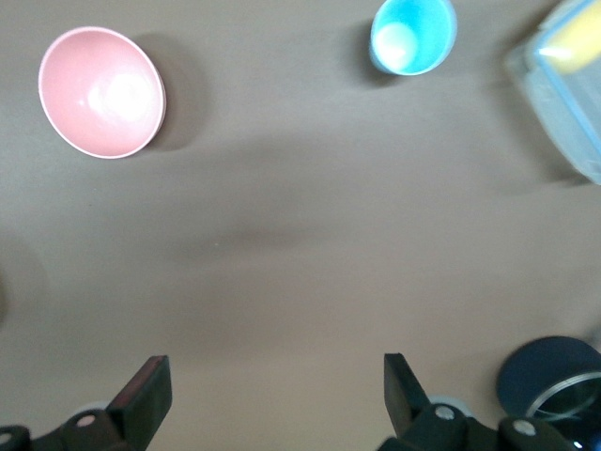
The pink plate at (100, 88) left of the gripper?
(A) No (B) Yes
(B) Yes
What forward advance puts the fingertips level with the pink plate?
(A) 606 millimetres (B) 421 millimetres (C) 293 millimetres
(C) 293 millimetres
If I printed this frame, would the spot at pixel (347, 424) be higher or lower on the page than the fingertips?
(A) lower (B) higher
(A) lower
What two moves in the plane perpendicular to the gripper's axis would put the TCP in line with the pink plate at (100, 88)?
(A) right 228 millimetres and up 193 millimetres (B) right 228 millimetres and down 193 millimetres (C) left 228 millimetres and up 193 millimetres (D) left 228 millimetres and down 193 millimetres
(C) left 228 millimetres and up 193 millimetres
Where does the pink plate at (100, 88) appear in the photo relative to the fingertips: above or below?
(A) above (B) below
(A) above
